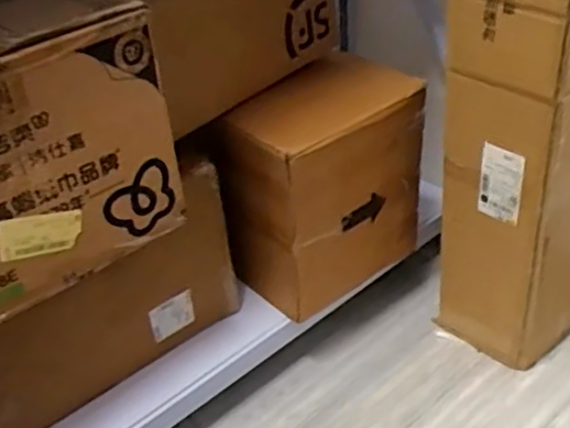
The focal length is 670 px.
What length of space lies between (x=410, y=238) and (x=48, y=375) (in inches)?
29.44

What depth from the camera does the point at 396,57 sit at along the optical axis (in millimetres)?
1716

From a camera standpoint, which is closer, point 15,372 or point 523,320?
point 15,372

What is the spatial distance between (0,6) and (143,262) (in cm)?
42.0

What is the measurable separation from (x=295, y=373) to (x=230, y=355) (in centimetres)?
19.5

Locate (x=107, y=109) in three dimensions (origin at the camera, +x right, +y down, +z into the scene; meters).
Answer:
(-0.212, -0.122, 0.826)

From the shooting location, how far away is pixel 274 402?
1282 mm

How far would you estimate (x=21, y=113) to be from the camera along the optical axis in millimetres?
753

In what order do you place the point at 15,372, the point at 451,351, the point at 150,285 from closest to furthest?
the point at 15,372 < the point at 150,285 < the point at 451,351

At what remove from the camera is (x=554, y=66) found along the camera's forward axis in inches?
37.66

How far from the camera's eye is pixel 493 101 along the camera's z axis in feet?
3.512

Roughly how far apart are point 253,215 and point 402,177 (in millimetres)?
315

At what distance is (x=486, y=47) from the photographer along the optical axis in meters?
1.032

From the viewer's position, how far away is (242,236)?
1182 mm

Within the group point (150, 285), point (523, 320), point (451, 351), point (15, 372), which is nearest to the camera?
point (15, 372)

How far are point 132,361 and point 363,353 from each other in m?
0.496

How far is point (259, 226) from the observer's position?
1146 millimetres

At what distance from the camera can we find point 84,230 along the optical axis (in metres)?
0.865

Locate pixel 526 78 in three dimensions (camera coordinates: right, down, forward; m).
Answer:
(0.352, -0.194, 0.997)

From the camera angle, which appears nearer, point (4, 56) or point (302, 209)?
point (4, 56)

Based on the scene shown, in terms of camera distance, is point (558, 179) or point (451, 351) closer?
point (558, 179)

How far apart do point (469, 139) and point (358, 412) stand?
0.544 meters

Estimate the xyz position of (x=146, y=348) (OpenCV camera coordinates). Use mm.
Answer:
(-244, 240, 1173)
